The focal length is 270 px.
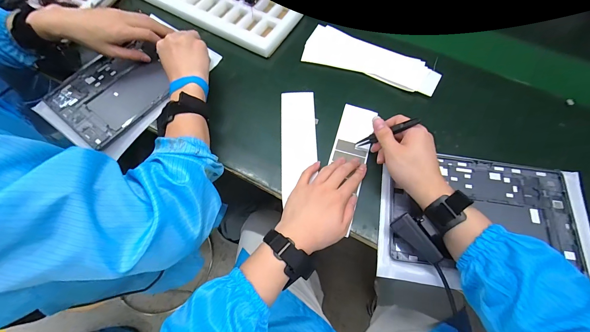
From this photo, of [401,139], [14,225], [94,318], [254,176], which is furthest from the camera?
[94,318]

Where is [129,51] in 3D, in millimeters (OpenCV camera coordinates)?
(-303, -209, 500)

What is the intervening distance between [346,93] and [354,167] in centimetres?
14.9

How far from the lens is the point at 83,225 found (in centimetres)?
24.4

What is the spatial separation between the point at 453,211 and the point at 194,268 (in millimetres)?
540

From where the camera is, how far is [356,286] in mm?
1112

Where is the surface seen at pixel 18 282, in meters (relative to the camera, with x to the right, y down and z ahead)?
(-0.236, 0.100, 0.233)

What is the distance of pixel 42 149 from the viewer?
10.03 inches

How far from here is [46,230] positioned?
22.5 cm

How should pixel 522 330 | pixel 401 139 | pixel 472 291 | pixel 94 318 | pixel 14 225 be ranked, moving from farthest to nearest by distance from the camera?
pixel 94 318 > pixel 401 139 > pixel 472 291 > pixel 522 330 > pixel 14 225

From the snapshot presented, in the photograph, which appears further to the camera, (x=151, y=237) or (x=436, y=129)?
(x=436, y=129)

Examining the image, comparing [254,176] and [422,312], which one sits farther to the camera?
[422,312]

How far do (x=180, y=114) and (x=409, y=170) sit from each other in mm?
320

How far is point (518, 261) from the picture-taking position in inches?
10.91

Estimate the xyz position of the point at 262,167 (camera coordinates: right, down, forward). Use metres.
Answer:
(-0.053, 0.003, 0.441)

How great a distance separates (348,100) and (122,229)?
385 mm

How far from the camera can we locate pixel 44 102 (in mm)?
485

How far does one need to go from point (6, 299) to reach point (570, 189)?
765mm

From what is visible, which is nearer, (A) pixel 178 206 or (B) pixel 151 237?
(B) pixel 151 237

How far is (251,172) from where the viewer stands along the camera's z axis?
17.25 inches

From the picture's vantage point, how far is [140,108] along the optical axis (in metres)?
0.480

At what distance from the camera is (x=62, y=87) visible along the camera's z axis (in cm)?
49.7

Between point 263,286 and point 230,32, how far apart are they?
18.32 inches
